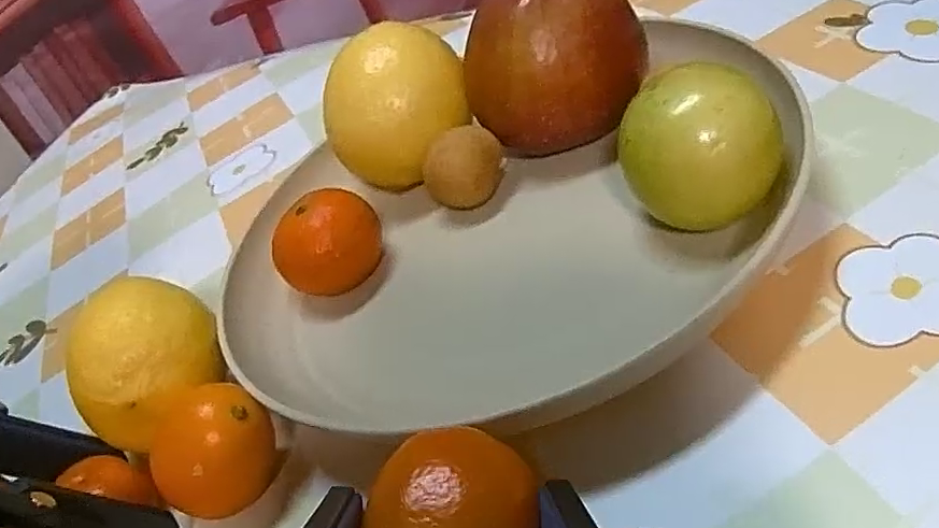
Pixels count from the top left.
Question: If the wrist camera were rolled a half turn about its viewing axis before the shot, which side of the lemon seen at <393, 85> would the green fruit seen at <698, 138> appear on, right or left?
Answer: left

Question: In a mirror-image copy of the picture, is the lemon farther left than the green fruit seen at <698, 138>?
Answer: no

